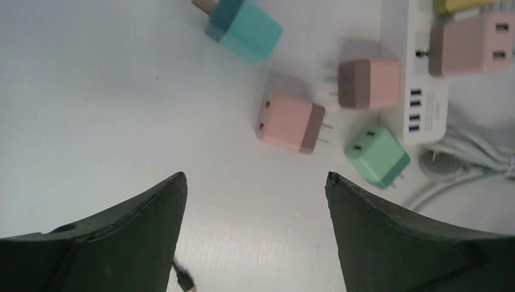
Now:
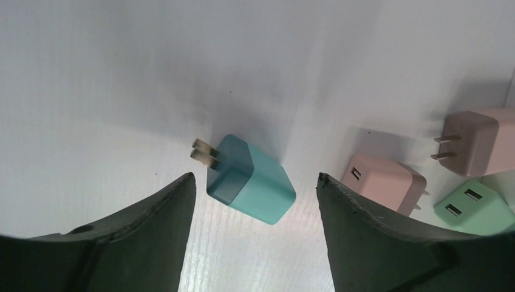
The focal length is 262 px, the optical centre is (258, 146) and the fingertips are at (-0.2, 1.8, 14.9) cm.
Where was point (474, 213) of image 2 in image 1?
[369, 147]
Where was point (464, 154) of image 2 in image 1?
[352, 90]
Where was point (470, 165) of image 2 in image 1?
[356, 97]
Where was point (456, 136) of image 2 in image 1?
[344, 78]
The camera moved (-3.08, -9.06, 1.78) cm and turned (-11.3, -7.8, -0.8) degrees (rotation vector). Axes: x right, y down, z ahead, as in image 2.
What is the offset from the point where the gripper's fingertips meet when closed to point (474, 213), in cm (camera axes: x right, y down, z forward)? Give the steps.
Match in image 1: (369, 147)
Lens distortion: small
Corrected for the turn = (369, 147) rotated by (11.3, 7.8, 0.8) degrees = (417, 95)
Shift in y = 95 - 213 = -118 px
Pixels from centre = 95 - 146 = -51 px
Depth = (focal length · move down - pixels from centre · move ahead) / shift = (262 · (-9.06) - (-51) · 1.78) / (-118) = (-2373.72 - (-90.78)) / (-118) = -2282.94 / (-118) = 19.3 cm
Right of the camera ≈ 16.1 cm
Down from the camera ≈ 5.0 cm
From the fingertips = (right, down, depth) - fingertips = (16.1, 5.0, 19.3) - (-0.2, 1.8, 14.9) = (16.3, 3.2, 4.4) cm
Would the fingertips close on that exact spot? no
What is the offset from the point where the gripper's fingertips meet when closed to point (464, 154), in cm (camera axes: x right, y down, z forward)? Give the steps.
Match in image 1: (352, 90)
Lens distortion: small
Corrected for the turn = (352, 90) rotated by (11.3, 7.8, 0.8) degrees = (404, 29)
Shift in y = 29 - 154 = -125 px
Pixels from centre = 29 - 146 = -117 px
Depth = (focal length · move down - pixels from centre · move ahead) / shift = (262 · (-9.06) - (-117) · 1.78) / (-125) = (-2373.72 - (-208.26)) / (-125) = -2165.46 / (-125) = 17.3 cm
Right of the camera ≈ 13.8 cm
Down from the camera ≈ 0.5 cm
From the fingertips = (right, down, depth) - fingertips = (13.8, 0.5, 17.3) - (-0.2, 1.8, 14.9) = (14.0, -1.3, 2.4) cm
Would the fingertips close on that exact spot? no
